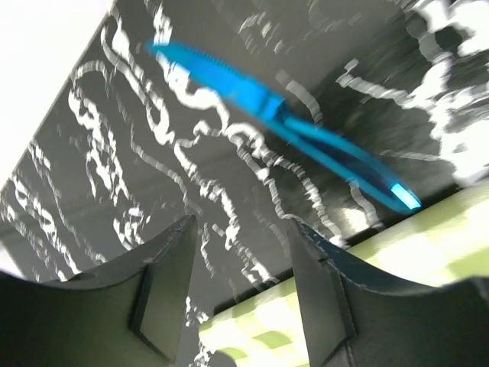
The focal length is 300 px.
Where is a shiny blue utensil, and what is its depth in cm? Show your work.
Position in the image: (331, 151)
Opposite edges: (168, 43), (419, 207)
Apparent size = √((419 − 168)² + (207 − 43)²) = 300 px
Real size ≈ 20.3 cm
Distance = focal length × real size ÷ apparent size = 300 × 20.3 ÷ 300 = 20.3 cm
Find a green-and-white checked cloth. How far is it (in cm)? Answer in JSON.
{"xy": [258, 332], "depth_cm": 22.0}
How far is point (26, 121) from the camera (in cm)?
31.0
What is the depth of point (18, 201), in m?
0.363
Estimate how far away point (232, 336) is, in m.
0.230
